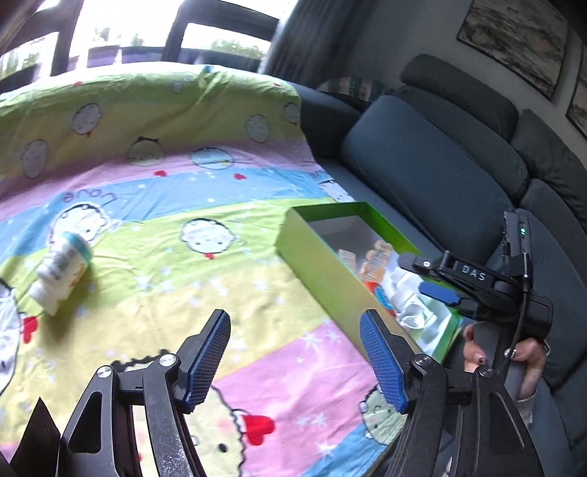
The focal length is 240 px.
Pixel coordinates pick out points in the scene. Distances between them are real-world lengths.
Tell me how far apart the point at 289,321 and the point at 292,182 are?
0.354m

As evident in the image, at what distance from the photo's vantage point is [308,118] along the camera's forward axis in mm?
709

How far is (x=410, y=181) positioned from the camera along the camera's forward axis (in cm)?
69.5

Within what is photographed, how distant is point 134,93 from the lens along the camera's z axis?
36.4 cm

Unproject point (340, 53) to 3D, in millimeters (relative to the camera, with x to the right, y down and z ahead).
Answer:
(276, -1118, 1084)

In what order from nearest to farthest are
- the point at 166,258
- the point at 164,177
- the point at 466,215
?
the point at 166,258, the point at 164,177, the point at 466,215

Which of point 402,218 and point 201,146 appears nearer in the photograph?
point 201,146

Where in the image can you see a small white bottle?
(61, 271)

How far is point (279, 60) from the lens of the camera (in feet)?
3.005

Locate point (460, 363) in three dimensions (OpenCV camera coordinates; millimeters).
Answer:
(337, 246, 337)

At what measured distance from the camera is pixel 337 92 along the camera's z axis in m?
0.920

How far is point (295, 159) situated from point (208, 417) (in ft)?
2.042

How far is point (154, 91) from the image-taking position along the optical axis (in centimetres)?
39.7

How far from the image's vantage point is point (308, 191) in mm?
542

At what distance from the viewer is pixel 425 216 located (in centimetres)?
67.9

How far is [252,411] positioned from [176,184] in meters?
0.380

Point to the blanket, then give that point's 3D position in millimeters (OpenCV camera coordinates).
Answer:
(183,203), at (-180, -58, 358)

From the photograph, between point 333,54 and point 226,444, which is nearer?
point 226,444

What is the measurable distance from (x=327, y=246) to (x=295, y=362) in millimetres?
137
